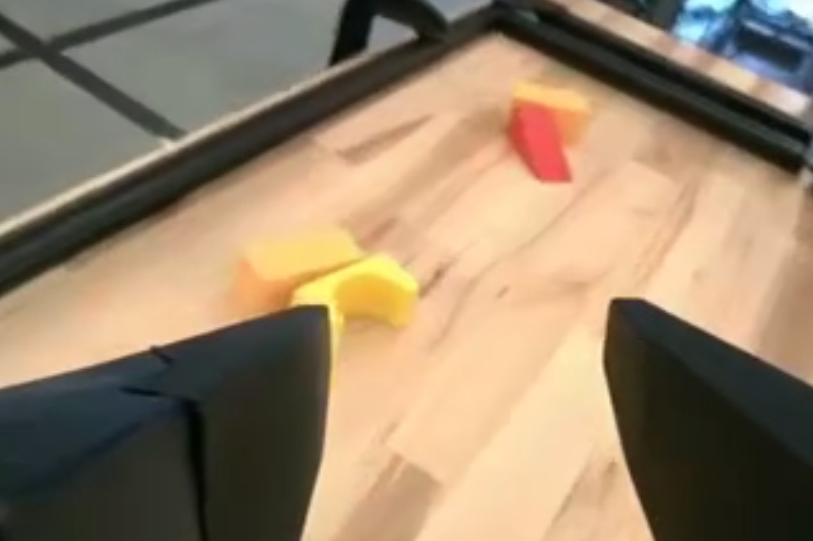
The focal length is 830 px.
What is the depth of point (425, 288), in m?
0.482
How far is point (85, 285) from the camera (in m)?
0.422
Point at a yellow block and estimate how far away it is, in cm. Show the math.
Location: (283, 262)
Edge pixels: (237, 295), (342, 229)
Size in pixels = √((342 − 237)² + (295 − 229)²) = 124 px
Real size ≈ 6.8 cm
Depth = focal length × real size / size in pixels = 830 × 6.8 / 124 = 45.5 cm
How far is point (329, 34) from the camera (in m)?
2.709
